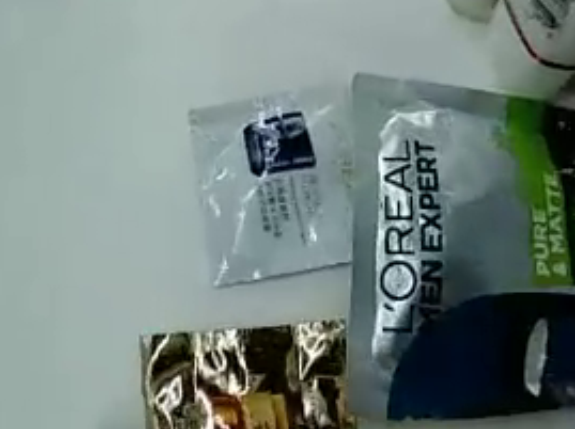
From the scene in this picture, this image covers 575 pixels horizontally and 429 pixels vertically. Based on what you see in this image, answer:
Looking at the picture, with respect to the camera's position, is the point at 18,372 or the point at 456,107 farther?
the point at 456,107

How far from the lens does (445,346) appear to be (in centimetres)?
13.0

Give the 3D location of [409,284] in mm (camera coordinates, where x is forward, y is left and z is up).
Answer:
(136, -38, -21)

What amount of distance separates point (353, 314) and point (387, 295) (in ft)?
0.040

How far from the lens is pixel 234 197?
0.148 metres

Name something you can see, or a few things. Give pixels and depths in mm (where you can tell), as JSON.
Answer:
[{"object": "small clear sachet", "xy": [270, 188]}, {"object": "shiny gold sachet", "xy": [251, 425], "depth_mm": 122}]

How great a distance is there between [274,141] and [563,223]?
0.360 feet

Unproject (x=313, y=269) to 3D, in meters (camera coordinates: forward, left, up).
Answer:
(0.141, -0.008, -0.017)

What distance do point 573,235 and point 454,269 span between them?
5.3 centimetres

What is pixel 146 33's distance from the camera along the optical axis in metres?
0.175

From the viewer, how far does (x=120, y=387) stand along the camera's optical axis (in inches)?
4.94

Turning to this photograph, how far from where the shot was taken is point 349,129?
0.158 meters

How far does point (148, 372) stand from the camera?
0.127 meters

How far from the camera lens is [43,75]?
16.8 cm

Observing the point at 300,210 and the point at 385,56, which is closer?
the point at 300,210

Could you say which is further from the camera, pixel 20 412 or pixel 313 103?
pixel 313 103

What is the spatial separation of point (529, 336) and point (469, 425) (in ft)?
0.115

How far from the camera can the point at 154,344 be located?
0.131 meters
